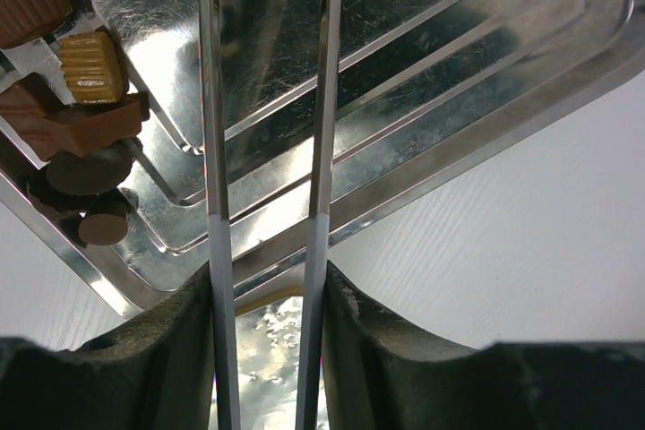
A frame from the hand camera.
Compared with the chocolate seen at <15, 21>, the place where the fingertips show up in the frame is lower.
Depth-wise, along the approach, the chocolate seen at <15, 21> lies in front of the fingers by 3 in.
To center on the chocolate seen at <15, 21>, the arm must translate left.
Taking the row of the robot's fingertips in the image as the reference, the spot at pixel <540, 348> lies below it.
